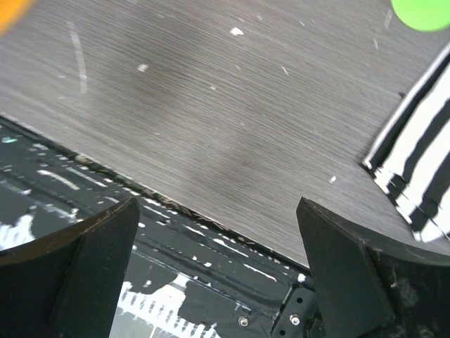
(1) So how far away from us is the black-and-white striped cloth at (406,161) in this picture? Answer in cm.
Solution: 26.7
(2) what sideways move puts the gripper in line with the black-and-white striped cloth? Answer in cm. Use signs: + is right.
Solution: 18.3
